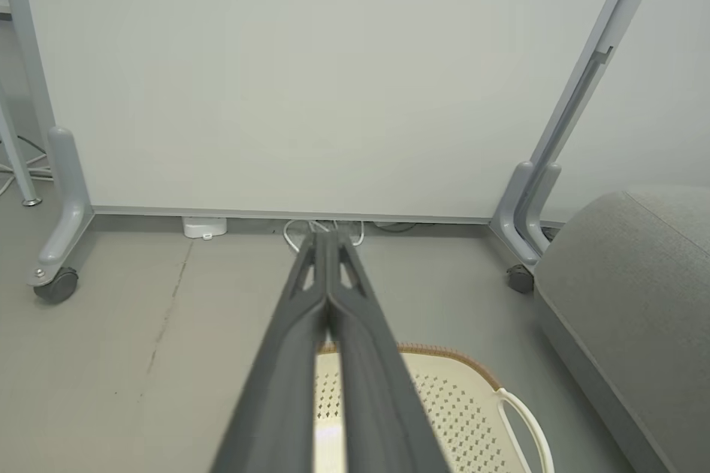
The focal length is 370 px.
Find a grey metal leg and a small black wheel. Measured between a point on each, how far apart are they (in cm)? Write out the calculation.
Grey metal leg: at (64, 158), depth: about 65.7 cm
Small black wheel: at (57, 289), depth: about 60.9 cm
Offset across the image: about 23.3 cm
Depth offset = 65.7 - 60.9 = 4.8 cm
Straight-line distance = sqrt(offset across the image^2 + depth offset^2) = sqrt(23.3^2 + 4.8^2) = 23.8 cm
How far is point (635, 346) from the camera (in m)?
0.47
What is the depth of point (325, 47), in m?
0.62
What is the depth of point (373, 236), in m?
0.91
